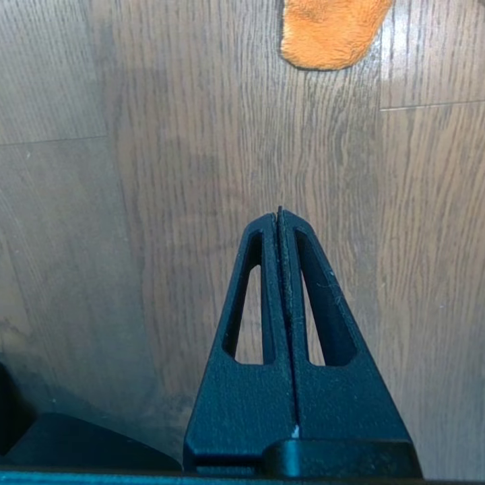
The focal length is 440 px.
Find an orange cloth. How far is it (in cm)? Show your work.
Location: (329, 25)
Edge pixels: (283, 35), (375, 35)
Apparent span = 375 − 283 = 92 px
Actual span ≈ 8.3 cm
Depth = focal length × actual span ÷ apparent span = 440 × 8.3 ÷ 92 = 39.7 cm
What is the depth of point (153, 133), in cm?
45.7
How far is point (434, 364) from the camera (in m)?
0.548
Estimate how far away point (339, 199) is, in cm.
46.9
